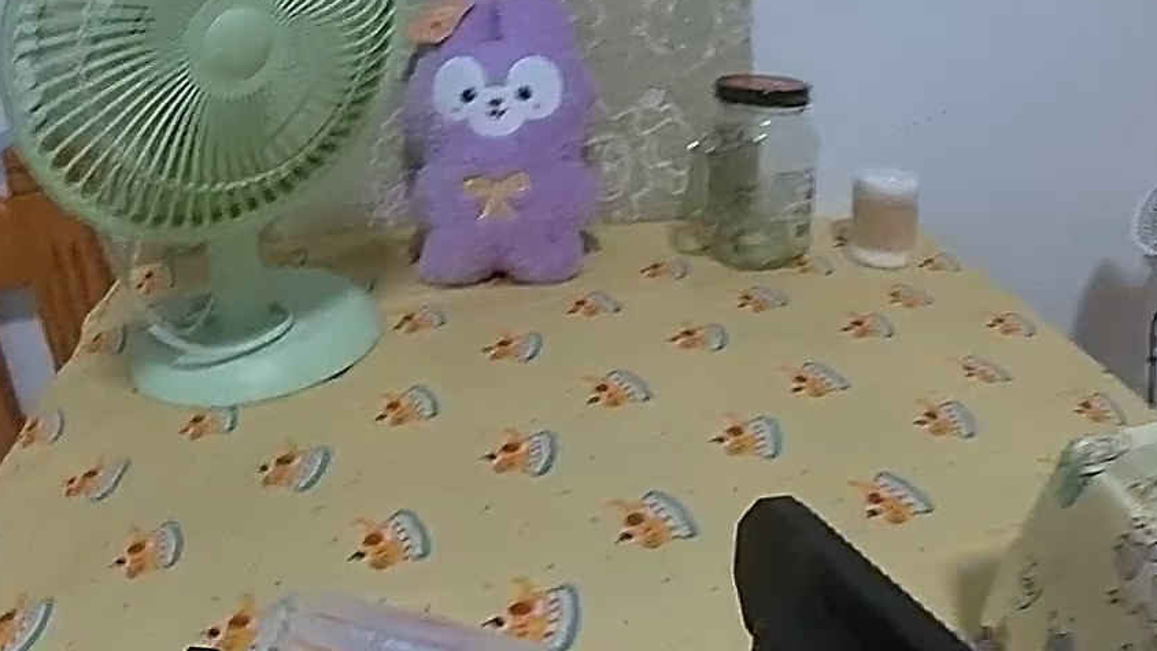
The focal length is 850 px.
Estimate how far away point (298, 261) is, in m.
0.648
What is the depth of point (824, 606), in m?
0.087
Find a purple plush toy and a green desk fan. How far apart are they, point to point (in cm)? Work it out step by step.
Purple plush toy: pixel (501, 95), depth ≈ 56.7 cm
Green desk fan: pixel (204, 7), depth ≈ 32.9 cm
Gap in the image plane ≈ 12.8 cm
Depth gap = 56.7 − 32.9 = 23.8 cm
Distance = √(gap in the image plane² + depth gap²) = √(12.8² + 23.8²) = 27.0 cm
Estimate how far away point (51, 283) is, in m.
0.623
